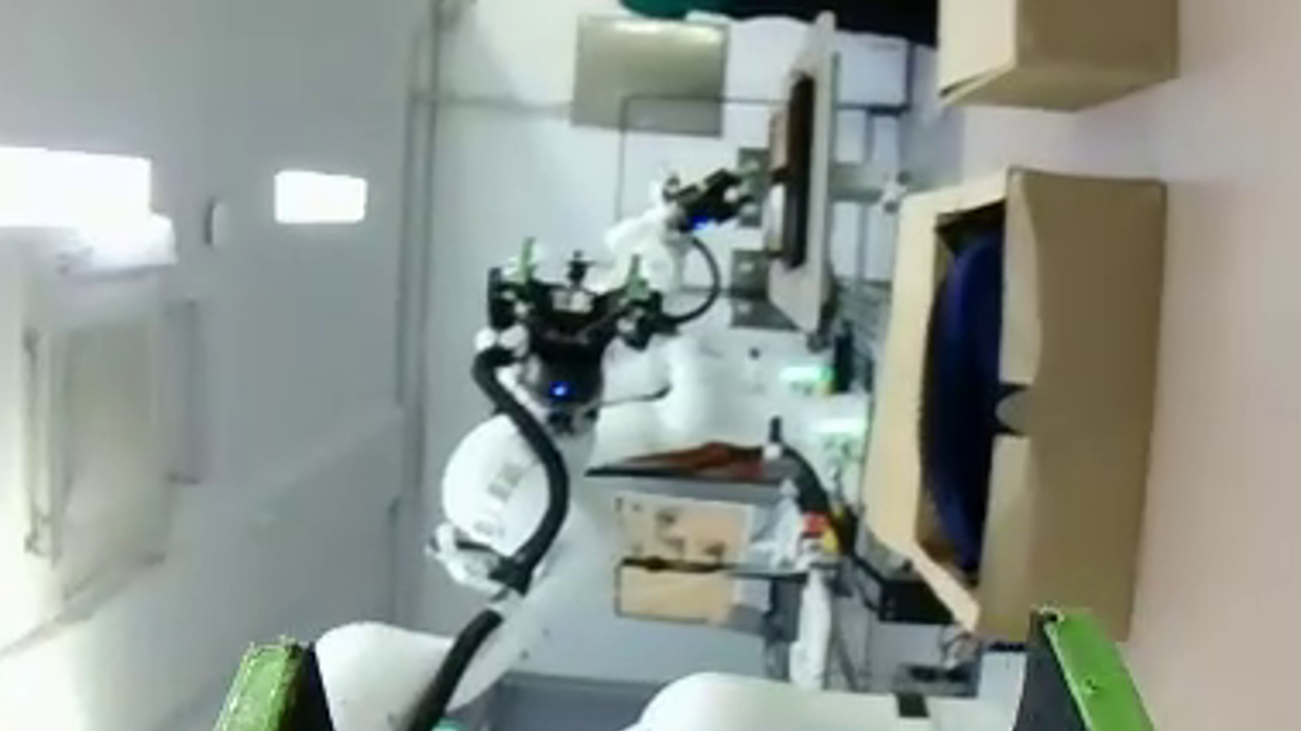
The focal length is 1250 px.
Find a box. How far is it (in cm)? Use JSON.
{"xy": [1083, 241], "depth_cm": 59.3}
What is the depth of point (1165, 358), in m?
0.584
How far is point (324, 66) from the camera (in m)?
4.385
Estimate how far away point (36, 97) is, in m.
2.488
